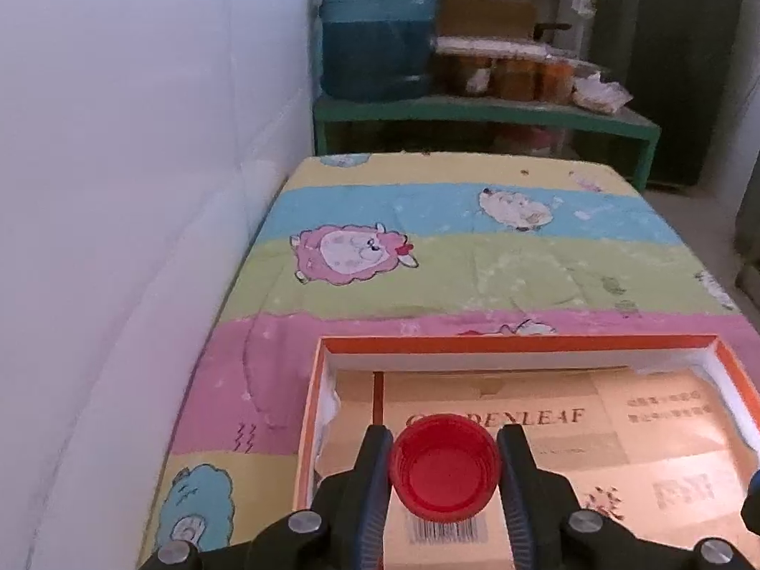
Question: Determine whether the red bottle cap or the shallow orange-rimmed box at (x=657, y=426) is closer to the camera. Answer in a sentence.
Answer: Depth-wise, of the red bottle cap and the shallow orange-rimmed box at (x=657, y=426), the nearer is the red bottle cap.

Question: I need the width of the red bottle cap. Roughly is fine. Answer in a sentence.
Answer: The width across the red bottle cap works out to 30 mm.

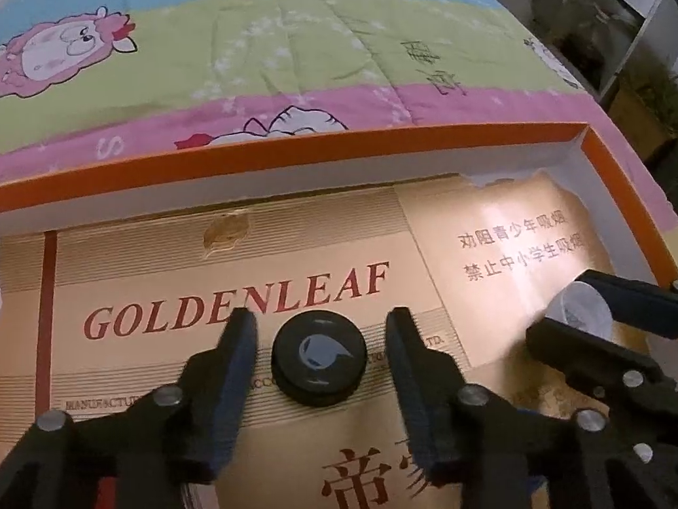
Question: I need the width of the black cap. Roughly is fine. Answer in a sentence.
Answer: The width across the black cap works out to 28 mm.

